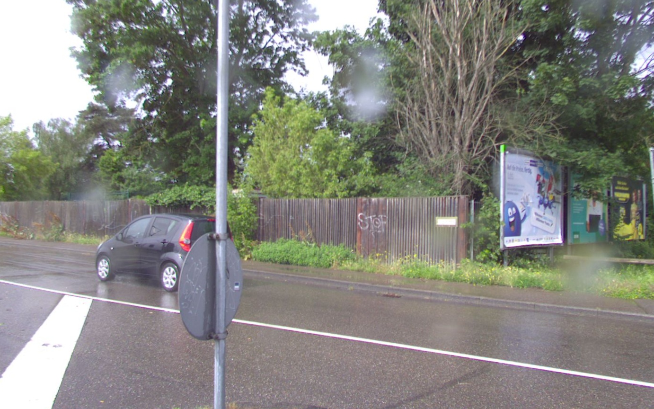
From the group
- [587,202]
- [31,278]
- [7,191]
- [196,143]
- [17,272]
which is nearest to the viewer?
[31,278]

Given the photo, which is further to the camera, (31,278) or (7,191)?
(7,191)

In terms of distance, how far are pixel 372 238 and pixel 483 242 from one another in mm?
3103

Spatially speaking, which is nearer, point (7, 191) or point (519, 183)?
point (519, 183)

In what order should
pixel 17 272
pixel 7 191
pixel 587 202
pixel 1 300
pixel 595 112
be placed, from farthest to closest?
pixel 7 191
pixel 587 202
pixel 595 112
pixel 17 272
pixel 1 300

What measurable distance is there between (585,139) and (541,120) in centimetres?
134

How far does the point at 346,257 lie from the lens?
1381 cm

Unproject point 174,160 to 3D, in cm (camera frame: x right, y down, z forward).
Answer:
(-980, -274, 3021)

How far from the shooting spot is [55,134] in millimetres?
77033

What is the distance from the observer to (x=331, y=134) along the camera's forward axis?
53.4 ft

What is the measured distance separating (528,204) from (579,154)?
1.94m

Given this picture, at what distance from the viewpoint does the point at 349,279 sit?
44.8 feet

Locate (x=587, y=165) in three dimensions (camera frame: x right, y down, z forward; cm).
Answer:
(720, -103, 1312)

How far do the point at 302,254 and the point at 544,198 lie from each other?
287 inches

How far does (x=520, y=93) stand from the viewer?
16502 millimetres

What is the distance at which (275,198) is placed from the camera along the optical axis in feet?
62.2

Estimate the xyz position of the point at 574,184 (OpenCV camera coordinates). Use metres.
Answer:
(8.12, -0.62, 15.54)

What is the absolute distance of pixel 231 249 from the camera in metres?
9.06

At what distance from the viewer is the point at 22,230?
26.1 meters

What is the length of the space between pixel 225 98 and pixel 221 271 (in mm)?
6533

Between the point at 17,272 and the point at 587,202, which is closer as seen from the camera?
the point at 17,272

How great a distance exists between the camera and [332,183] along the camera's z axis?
15407 millimetres

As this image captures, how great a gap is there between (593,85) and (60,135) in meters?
80.2
